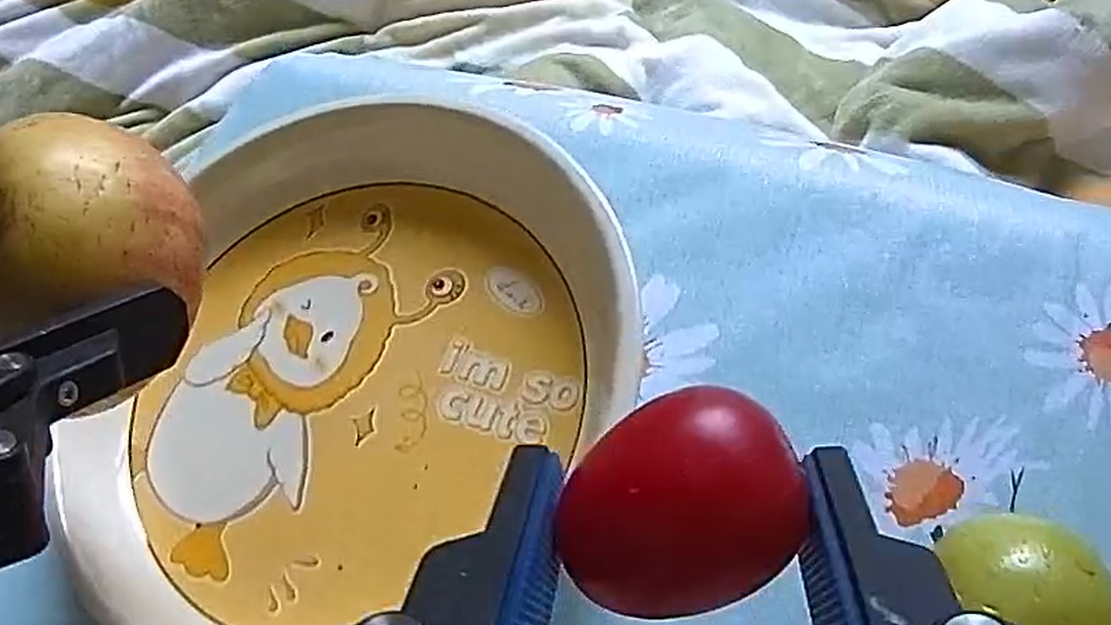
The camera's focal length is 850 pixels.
Starting above the apple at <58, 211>, does the gripper need to move left in the image to reach the green fruit at <1035, 574>?

no

If this image were shown on a transparent display and viewed from its front, is the apple to the right or left of the green fruit at <1035, 574>?

left

If the image is covered over from the top downward, is the green fruit at <1035, 574> hidden before the apple?

no

Starting a slow upward pan at the bottom of the picture, which would a viewer see before the other: the green fruit at <1035, 574> or the apple?

the green fruit

